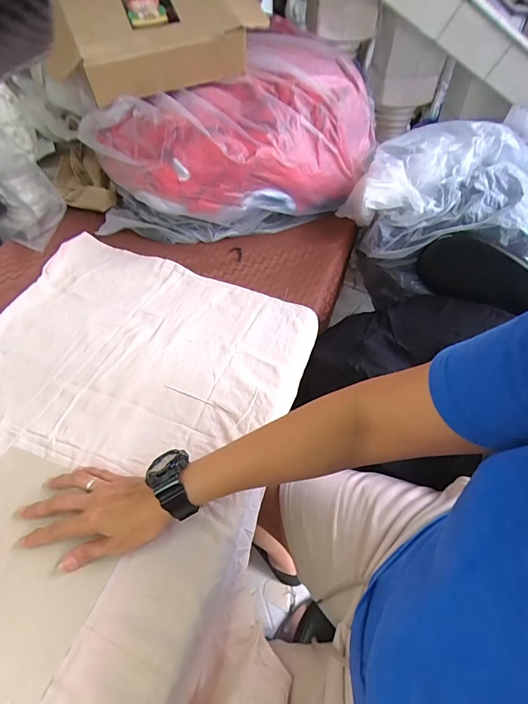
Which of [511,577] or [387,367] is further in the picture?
[387,367]

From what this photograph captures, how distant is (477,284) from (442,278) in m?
0.059

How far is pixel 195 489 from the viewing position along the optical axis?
1.260 ft

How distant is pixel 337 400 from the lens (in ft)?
1.223

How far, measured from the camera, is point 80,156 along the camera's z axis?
2.676ft

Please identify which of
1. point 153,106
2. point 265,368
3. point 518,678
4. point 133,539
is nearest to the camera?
point 518,678

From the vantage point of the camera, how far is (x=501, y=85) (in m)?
0.865

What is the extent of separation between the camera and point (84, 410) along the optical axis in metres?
0.530

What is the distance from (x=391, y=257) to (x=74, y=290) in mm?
597

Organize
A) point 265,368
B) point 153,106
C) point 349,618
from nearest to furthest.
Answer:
point 349,618 → point 265,368 → point 153,106

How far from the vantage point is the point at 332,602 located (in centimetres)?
49.3

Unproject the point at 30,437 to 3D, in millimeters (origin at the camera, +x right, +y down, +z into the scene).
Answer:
(-309, 114, 499)

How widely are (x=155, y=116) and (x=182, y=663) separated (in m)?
0.737

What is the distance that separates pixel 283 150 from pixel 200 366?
0.397m

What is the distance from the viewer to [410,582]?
0.971ft

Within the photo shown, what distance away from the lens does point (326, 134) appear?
2.261ft

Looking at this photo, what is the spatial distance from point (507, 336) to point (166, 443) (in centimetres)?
40.8

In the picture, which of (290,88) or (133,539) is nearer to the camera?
(133,539)

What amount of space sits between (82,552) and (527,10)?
2907 mm

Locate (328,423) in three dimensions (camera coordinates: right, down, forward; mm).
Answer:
(63, 70, 366)

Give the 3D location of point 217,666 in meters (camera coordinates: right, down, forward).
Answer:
(-0.054, 0.361, 0.432)

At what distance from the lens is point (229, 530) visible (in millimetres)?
437

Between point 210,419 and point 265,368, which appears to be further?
point 265,368
